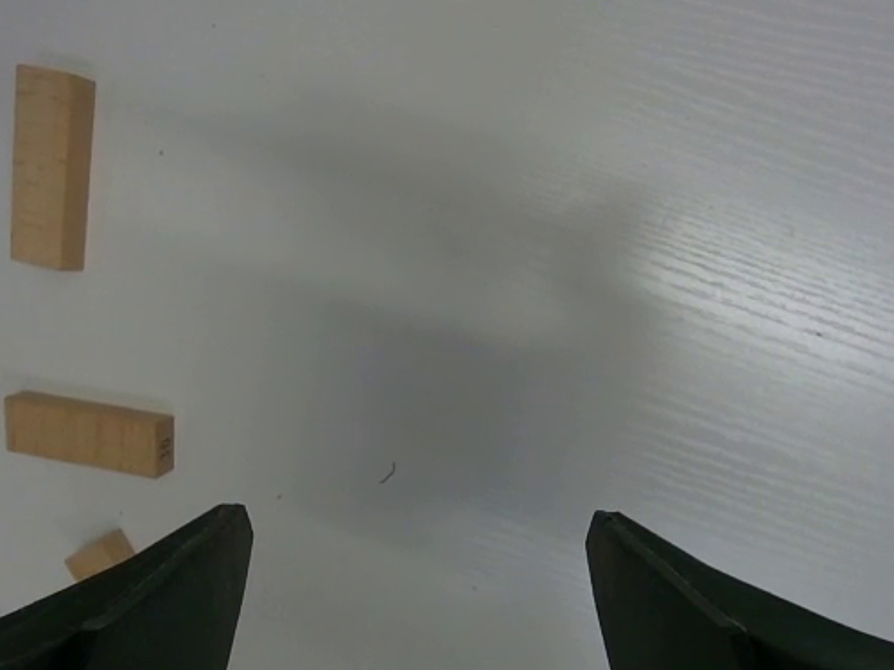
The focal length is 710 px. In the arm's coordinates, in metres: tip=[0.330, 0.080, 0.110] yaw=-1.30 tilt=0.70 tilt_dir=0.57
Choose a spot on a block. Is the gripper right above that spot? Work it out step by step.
Block: pixel (56, 99)
Spot straight below the gripper: (496, 421)
Error right in the image: about -0.165 m
Error up in the image: about 0.122 m
Image right, in the arm's axes = (cos(yaw), sin(yaw)) = (cos(-1.30), sin(-1.30)) = (0.267, -0.964)
Image up, in the arm's axes = (-sin(yaw), cos(yaw)) = (0.964, 0.267)
Move = error right * image right + error up * image up = -0.165 * (0.267, -0.964) + 0.122 * (0.964, 0.267) = (0.074, 0.192) m
Target = tip + move = (0.330, 0.080) + (0.074, 0.192) = (0.404, 0.272) m
Distance to move = sqrt(0.074^2 + 0.192^2) = 0.206 m
Lined up (within 0.02 m)? 0.206 >= 0.02, so no
